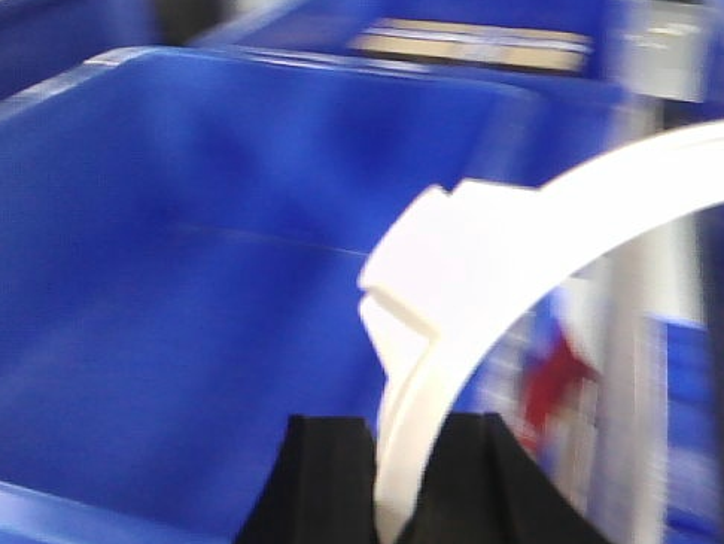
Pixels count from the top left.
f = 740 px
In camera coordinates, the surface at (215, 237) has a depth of 64 centimetres.
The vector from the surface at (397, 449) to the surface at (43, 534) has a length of 15 centimetres.
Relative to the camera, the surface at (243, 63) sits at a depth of 58 centimetres.
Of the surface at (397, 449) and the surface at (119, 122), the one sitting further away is the surface at (119, 122).
